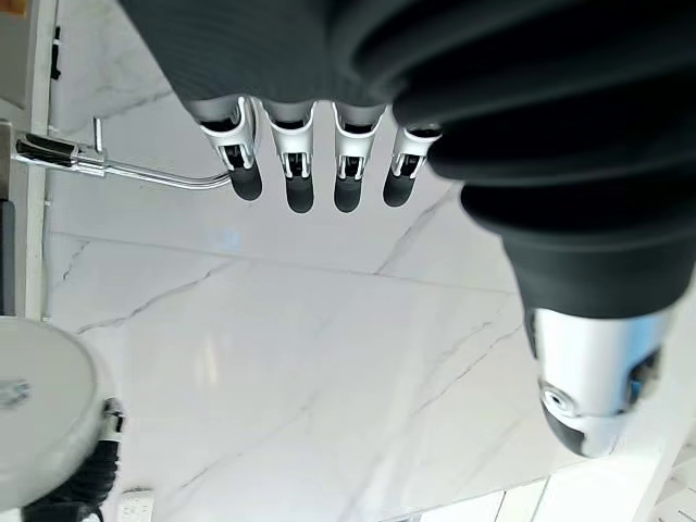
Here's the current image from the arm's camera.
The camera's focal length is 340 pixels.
Depth estimate for the surface at (317, 96), please. [inches] Round it. Leave out the unit.

3

Tell me how far into the scene the surface at (532, 179) sits, measured from the camera. [inches] Round it. Leave out the unit.

3

distance from camera to the surface at (434, 348) (inches)? Round it. Leave out the unit.

32

Give me the range from the camera to the surface at (571, 314). [inches] Round it. Leave out the unit.

4

Could you check if the surface at (676, 240) is closer to the camera than 5 inches? Yes or no?

yes

Depth to the surface at (346, 303), please. [inches] Round it. Leave out the unit.

27

Next, the distance between the surface at (317, 96) and the surface at (346, 303). [inches] Round it. Leave out the unit.

25

